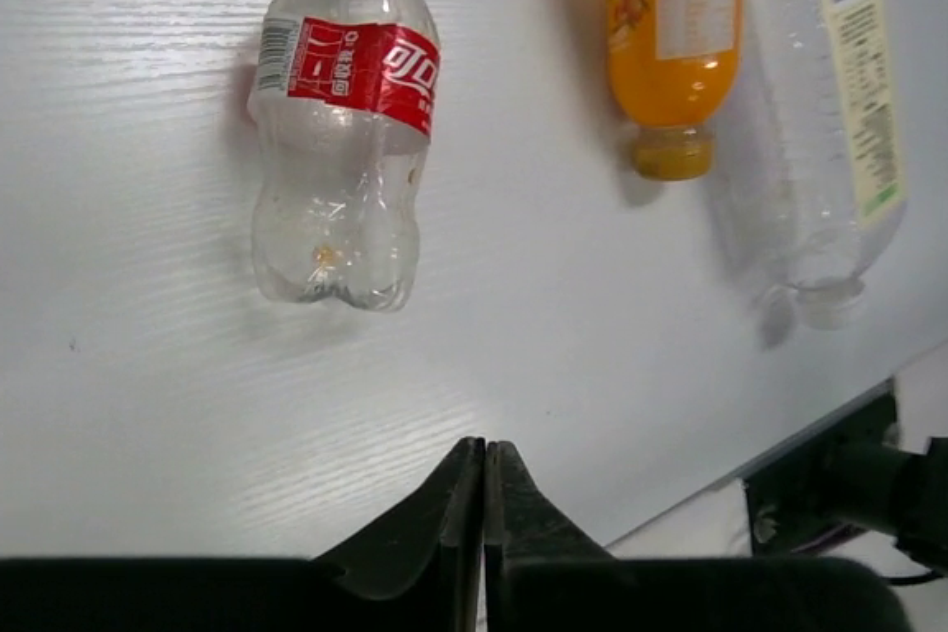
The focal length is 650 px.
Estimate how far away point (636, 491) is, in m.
0.39
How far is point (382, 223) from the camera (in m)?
0.23
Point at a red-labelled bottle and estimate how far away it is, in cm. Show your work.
Position in the image: (339, 142)
Endpoints: (259, 129), (429, 148)
Span in pixels = sqrt((429 - 259)**2 + (148 - 129)**2) = 171 px
Real span ~ 5.8 cm
Depth = focal length * real span / span in pixels = 650 * 5.8 / 171 = 22.0 cm
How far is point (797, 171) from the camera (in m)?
0.35
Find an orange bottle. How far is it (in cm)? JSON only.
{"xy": [677, 60], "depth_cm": 29.1}
